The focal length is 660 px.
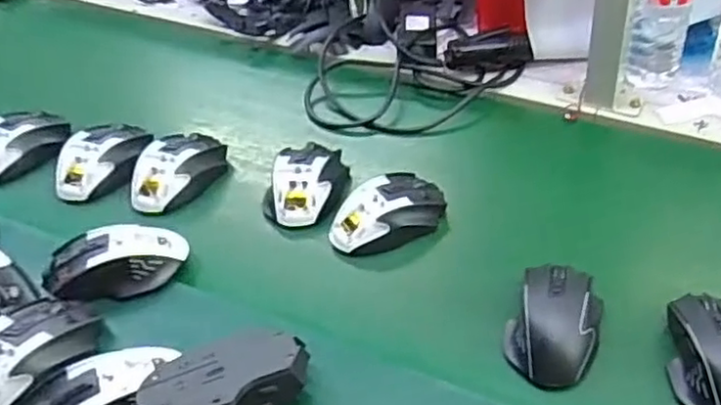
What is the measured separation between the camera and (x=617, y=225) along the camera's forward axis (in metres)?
0.87

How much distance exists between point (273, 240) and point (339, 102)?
231 mm

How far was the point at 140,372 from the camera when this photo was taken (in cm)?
52.1

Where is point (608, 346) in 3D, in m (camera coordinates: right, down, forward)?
(0.206, 0.119, 0.515)

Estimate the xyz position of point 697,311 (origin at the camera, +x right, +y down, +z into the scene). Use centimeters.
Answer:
(26.4, 8.5, 47.9)

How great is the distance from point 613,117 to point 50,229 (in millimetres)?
602

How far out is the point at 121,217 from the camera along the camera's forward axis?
72.0cm

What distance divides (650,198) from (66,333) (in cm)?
67.1

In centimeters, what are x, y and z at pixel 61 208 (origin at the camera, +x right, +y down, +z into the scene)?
(-29.7, 1.0, 74.2)

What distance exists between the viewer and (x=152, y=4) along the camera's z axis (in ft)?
3.47

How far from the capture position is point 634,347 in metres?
0.51

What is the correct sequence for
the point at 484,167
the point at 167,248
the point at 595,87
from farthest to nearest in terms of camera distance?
the point at 484,167
the point at 595,87
the point at 167,248

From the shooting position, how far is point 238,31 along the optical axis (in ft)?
3.18

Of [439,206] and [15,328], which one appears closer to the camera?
[15,328]

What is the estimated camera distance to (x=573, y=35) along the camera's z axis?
795mm

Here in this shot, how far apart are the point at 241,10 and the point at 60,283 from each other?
1.763 ft

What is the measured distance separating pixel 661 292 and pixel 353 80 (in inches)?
19.88

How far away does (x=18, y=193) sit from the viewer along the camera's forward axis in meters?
0.77

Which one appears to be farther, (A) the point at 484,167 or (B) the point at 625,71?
(A) the point at 484,167

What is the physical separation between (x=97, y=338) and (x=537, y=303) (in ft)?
1.20

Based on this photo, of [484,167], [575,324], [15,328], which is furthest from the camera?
[484,167]

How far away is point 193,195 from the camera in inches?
28.31
